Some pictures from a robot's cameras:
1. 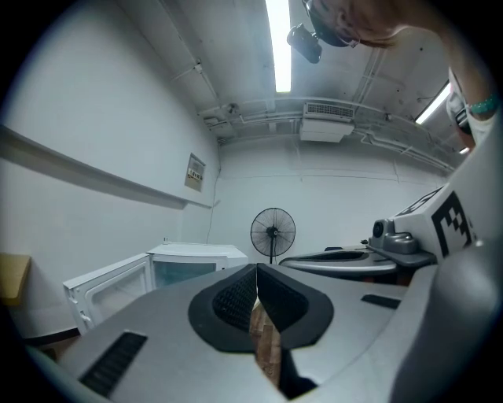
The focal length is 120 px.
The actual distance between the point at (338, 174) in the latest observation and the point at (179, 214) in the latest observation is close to 291cm.
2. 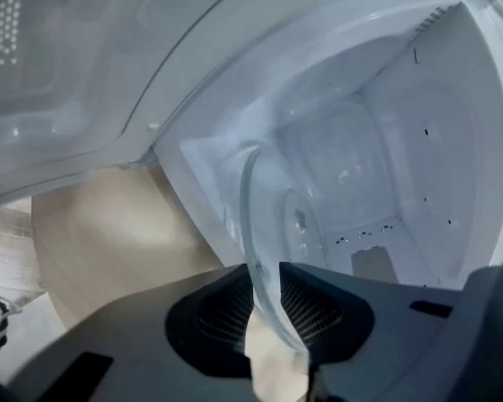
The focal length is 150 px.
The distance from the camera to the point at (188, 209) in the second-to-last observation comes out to 172cm.
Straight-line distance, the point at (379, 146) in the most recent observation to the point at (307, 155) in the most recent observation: 14cm.
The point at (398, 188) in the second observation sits 21cm from the camera.
